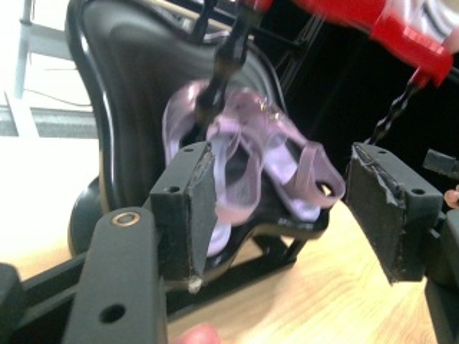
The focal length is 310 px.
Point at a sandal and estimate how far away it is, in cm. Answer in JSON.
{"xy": [306, 174], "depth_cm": 33.8}
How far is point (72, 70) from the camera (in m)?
1.961
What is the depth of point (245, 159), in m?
0.319
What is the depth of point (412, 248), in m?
0.082
